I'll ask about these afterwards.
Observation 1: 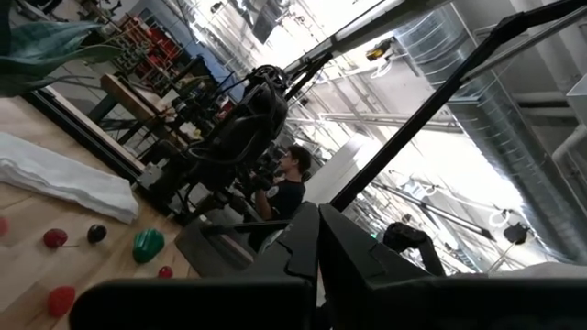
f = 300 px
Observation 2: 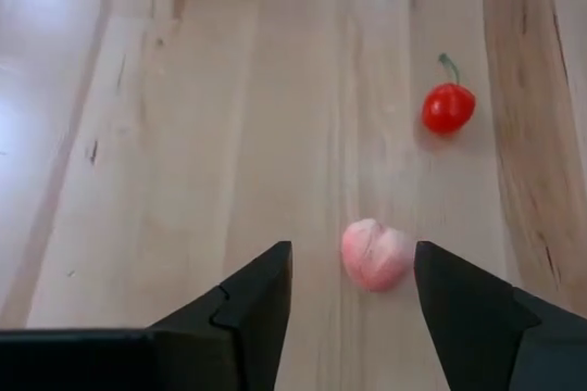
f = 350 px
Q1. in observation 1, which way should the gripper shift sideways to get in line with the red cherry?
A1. left

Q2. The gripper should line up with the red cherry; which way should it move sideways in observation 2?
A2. right

